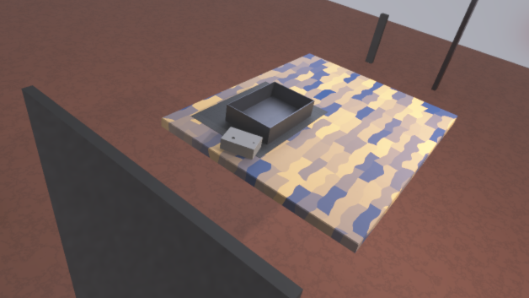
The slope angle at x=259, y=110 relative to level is 0 deg.
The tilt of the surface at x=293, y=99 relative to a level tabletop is 90 deg.
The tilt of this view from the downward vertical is 54 deg.
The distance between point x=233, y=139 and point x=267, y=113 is 20.5 cm.
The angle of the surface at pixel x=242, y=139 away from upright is 90 deg.
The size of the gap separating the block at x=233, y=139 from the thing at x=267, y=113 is 2.0 cm.
